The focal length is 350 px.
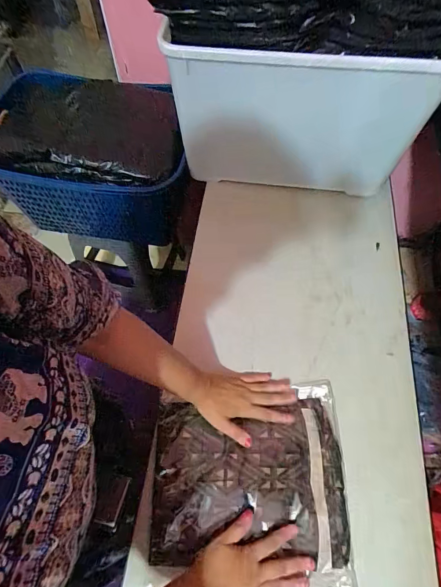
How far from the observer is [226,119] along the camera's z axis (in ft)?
2.332

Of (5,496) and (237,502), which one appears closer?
(5,496)

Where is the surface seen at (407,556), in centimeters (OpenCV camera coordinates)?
(28.4, 40.1, 54.4)

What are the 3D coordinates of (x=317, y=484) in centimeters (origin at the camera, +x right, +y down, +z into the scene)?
(15.1, 30.1, 55.7)

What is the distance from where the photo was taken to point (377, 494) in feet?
1.954

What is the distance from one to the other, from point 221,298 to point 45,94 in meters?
0.789

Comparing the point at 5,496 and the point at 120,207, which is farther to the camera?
the point at 120,207

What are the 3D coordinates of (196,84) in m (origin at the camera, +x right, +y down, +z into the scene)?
(-0.044, -0.387, 0.636)

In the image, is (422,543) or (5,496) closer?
(5,496)

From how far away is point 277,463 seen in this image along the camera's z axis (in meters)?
0.567

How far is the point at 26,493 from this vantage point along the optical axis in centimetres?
26.8

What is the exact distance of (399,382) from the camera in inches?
25.96

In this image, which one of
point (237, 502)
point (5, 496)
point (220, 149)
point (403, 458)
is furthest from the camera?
point (220, 149)

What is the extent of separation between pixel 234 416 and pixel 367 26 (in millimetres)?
693

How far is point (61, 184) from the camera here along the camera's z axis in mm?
851

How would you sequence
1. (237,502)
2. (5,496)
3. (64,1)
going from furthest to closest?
(64,1) → (237,502) → (5,496)

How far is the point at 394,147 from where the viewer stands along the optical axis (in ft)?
2.347

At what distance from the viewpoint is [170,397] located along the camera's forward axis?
0.615 metres

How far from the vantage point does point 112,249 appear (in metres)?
1.124

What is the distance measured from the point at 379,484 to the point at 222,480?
27.4 centimetres

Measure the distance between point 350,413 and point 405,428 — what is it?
92mm

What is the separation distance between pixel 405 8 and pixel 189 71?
0.364 metres

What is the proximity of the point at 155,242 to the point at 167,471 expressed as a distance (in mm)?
684
